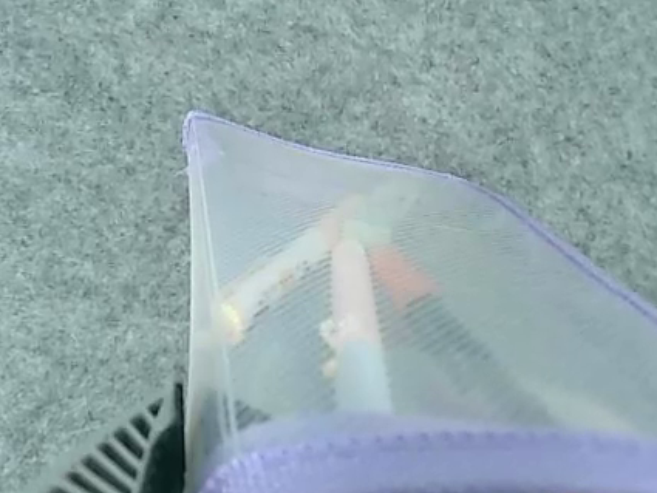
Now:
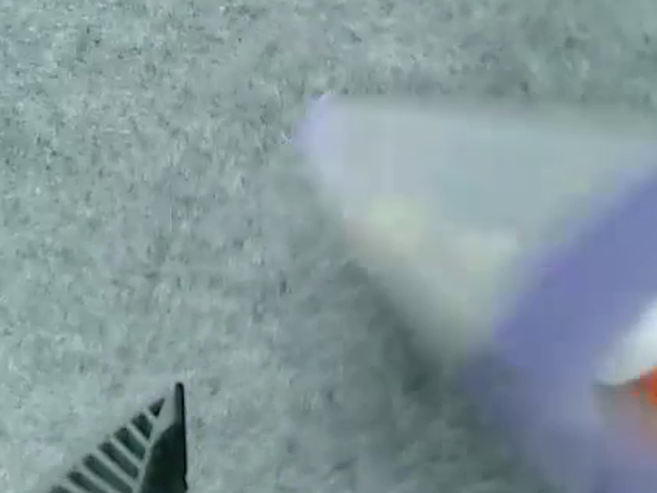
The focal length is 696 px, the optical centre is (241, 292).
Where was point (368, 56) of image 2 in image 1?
[402, 100]
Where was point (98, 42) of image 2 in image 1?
[176, 17]
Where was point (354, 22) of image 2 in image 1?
[398, 69]
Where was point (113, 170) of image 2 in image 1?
[160, 128]
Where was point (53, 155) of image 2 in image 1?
[109, 100]
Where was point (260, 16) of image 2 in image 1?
[321, 38]
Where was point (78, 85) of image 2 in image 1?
[148, 47]
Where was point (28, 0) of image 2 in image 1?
out of view
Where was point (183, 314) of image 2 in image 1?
[189, 271]
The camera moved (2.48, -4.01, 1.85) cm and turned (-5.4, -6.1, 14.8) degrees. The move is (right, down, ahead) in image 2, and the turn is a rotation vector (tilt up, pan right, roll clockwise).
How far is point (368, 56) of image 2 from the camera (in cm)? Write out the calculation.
In image 1: (402, 100)
Lens distortion: small
Without the rotation = (402, 100) rotated by (5.4, 6.1, -14.8) degrees = (421, -26)
Shift in y = -26 − 56 = -82 px
Pixels from centre = -26 − 292 = -318 px
Depth = (focal length × move down − pixels from centre × move ahead) ÷ shift = (696 × (-4.01) − (-318) × 1.85) ÷ (-82) = (-2790.96 − (-588.3)) ÷ (-82) = -2202.66 ÷ (-82) = 26.9 cm
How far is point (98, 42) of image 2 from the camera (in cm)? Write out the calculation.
In image 1: (176, 17)
Lens distortion: small
Without the rotation = (176, 17) rotated by (5.4, 6.1, -14.8) degrees = (170, -41)
Shift in y = -41 − 42 = -83 px
Pixels from centre = -41 − 292 = -333 px
Depth = (focal length × move down − pixels from centre × move ahead) ÷ shift = (696 × (-4.01) − (-333) × 1.85) ÷ (-83) = (-2790.96 − (-616.05)) ÷ (-83) = -2174.91 ÷ (-83) = 26.2 cm
